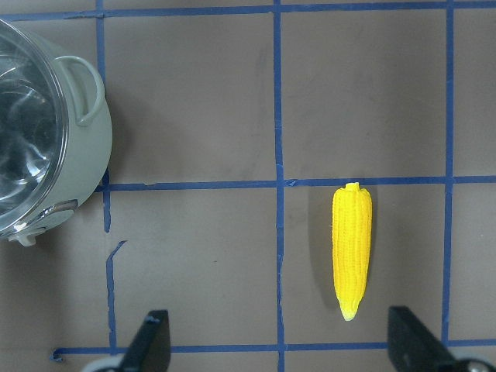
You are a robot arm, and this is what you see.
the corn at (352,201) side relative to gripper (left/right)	right
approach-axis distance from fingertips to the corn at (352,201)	30 centimetres
